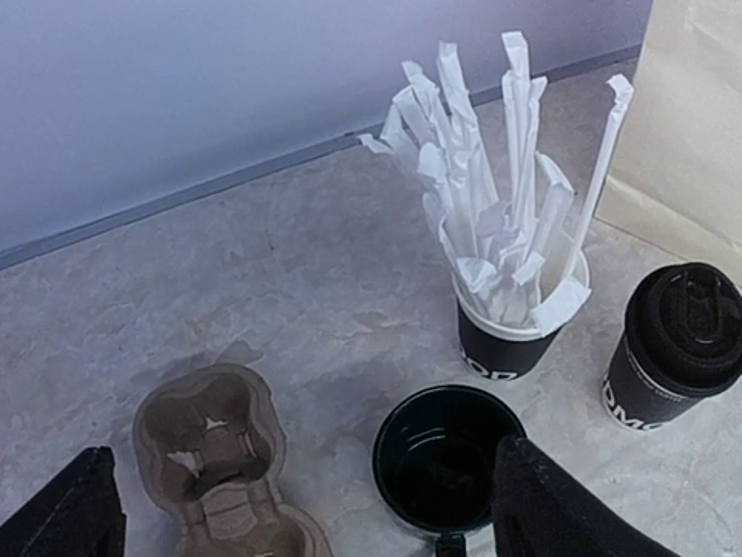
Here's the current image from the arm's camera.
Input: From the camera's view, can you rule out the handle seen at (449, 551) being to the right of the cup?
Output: yes
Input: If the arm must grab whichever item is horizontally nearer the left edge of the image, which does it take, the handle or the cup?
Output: the handle
